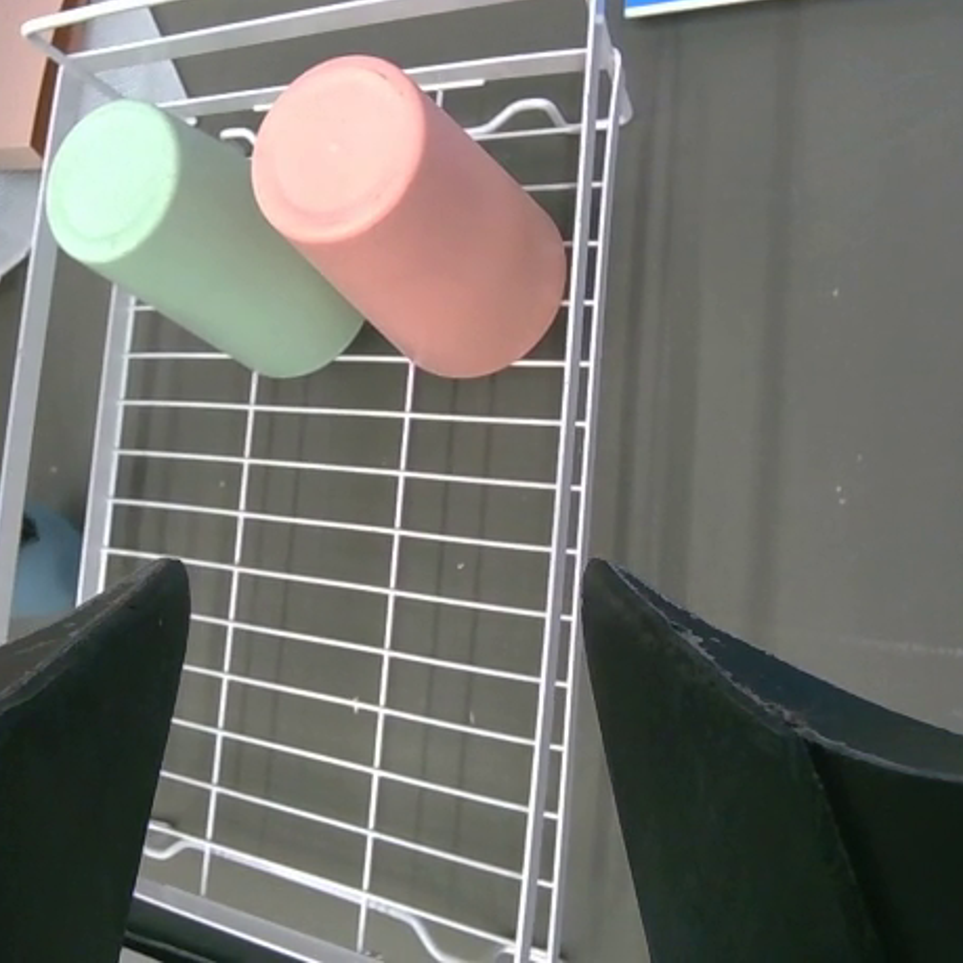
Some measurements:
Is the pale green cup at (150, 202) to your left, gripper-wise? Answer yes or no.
yes

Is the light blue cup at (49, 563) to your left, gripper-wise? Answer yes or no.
yes

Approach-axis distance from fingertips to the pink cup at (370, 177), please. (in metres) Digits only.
0.141

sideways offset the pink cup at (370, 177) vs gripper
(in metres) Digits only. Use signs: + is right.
-0.006

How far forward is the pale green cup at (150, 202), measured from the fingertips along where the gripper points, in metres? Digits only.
0.165

